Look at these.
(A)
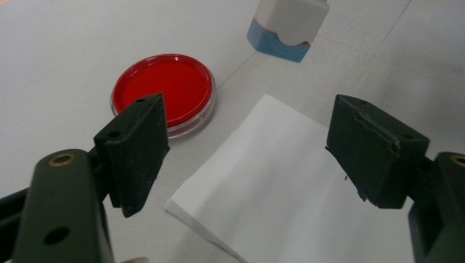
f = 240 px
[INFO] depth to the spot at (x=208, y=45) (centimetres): 23
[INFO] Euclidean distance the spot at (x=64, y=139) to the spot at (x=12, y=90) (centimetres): 8
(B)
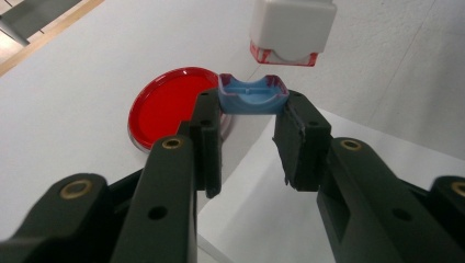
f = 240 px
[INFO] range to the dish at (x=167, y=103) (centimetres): 18
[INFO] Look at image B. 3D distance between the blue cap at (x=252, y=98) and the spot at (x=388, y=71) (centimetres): 13
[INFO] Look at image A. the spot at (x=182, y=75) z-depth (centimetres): 19
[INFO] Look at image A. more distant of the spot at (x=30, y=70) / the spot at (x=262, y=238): spot at (x=30, y=70)
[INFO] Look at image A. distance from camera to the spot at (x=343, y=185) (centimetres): 15
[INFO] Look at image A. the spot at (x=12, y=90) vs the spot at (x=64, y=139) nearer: spot at (x=64, y=139)
